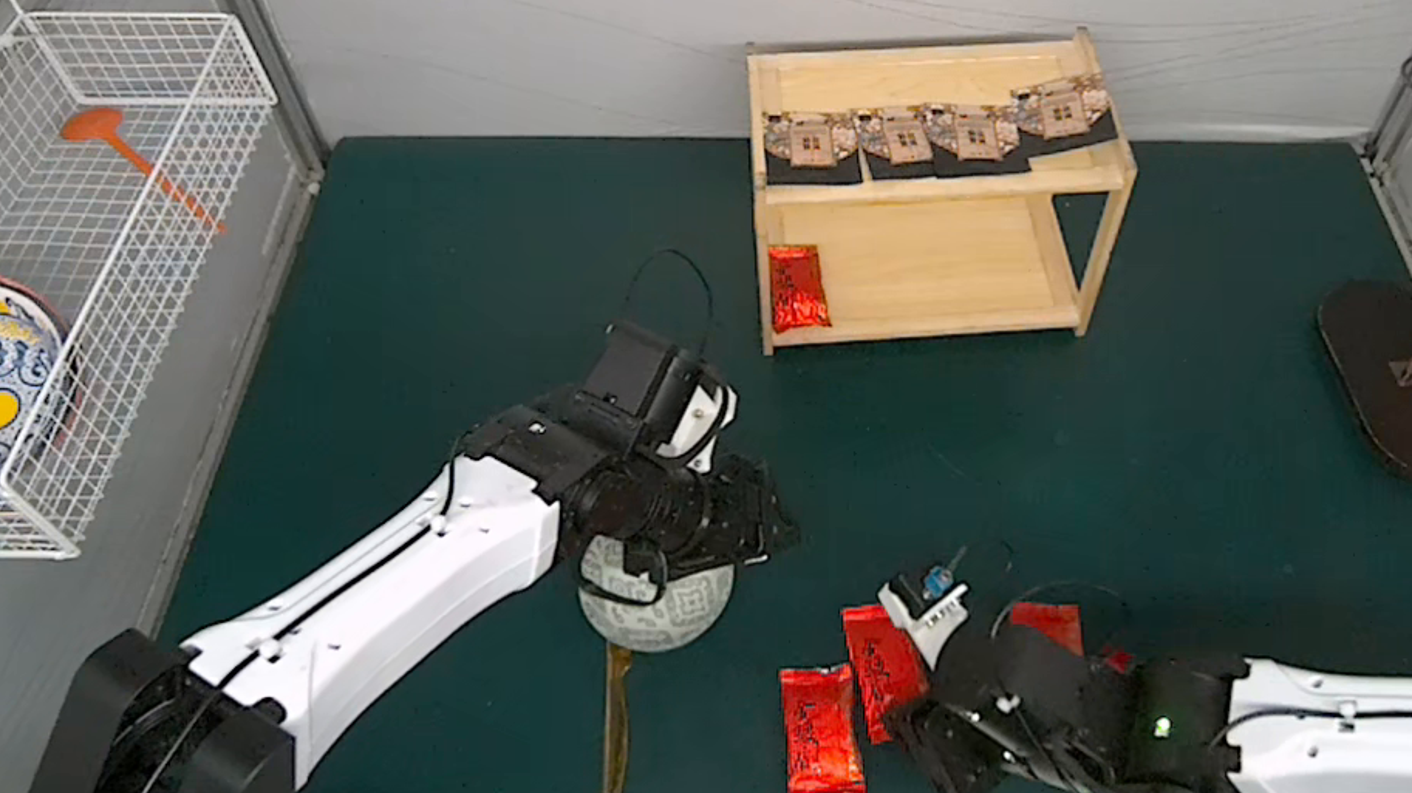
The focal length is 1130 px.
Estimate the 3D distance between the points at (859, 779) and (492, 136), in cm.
76.6
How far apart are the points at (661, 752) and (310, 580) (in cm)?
41.3
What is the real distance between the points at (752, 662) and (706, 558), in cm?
18.4
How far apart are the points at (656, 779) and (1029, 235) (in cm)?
61.5
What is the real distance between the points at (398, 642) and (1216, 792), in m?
0.397
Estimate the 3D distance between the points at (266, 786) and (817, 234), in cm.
78.6
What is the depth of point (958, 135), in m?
0.947
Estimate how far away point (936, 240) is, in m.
1.127
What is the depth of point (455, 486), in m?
0.561
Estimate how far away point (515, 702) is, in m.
0.857
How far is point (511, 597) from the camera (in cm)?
57.7
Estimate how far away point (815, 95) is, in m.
0.989
